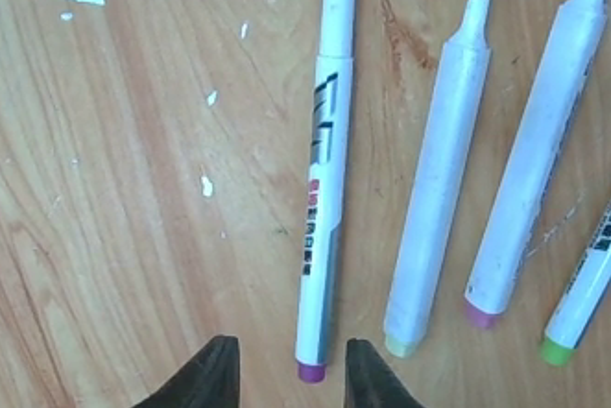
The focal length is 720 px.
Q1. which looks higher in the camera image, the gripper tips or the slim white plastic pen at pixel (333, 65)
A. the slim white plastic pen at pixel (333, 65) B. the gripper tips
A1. A

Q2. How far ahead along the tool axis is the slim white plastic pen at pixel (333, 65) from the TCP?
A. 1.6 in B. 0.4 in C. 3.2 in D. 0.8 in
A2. C

